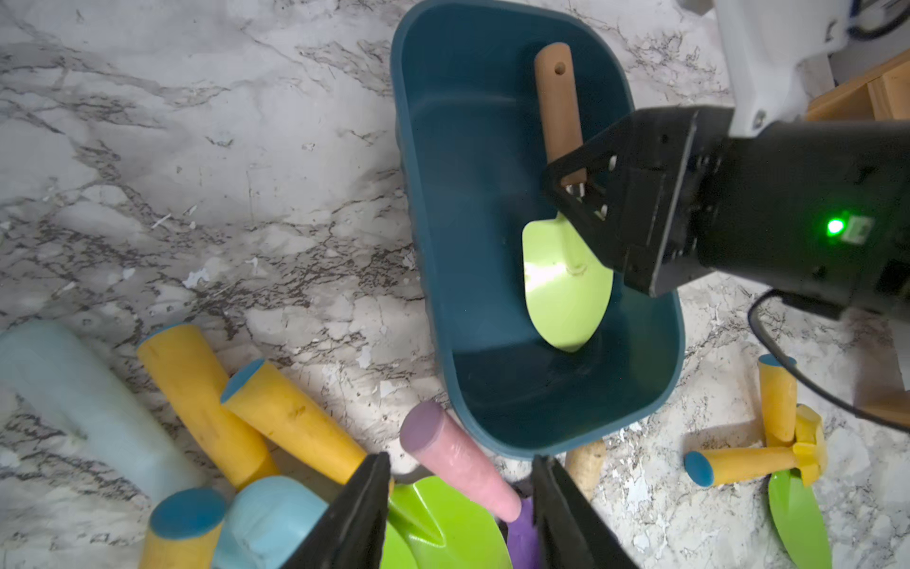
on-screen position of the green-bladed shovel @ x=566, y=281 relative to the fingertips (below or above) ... above
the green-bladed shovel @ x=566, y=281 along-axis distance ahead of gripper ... 13.9 centimeters
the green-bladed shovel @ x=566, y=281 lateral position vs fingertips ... 7.5 centimeters right
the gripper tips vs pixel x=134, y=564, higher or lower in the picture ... higher
